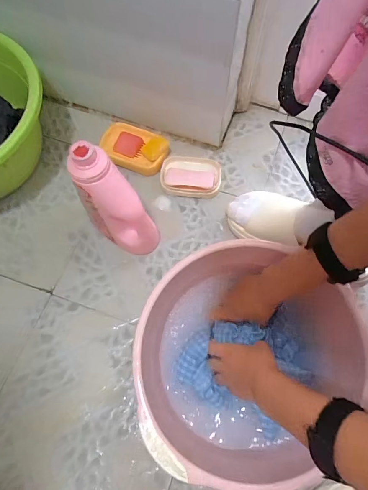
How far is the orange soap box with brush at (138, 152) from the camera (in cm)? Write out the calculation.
Edges: (101, 136), (165, 159)
Actual size parallel to the image plane ≈ 13.9 cm
Apparent size = sqrt((165 - 101)^2 + (159 - 136)^2) = 68 px
Focal length ≈ 320 px
Depth = focal length * actual size / apparent size = 320 * 13.9 / 68 = 65.4 cm
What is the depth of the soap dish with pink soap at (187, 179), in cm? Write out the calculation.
Edges: (160, 174), (221, 180)
Actual size parallel to the image plane ≈ 12.4 cm
Apparent size = sqrt((221 - 160)^2 + (180 - 174)^2) = 61 px
Depth = focal length * actual size / apparent size = 320 * 12.4 / 61 = 65.0 cm
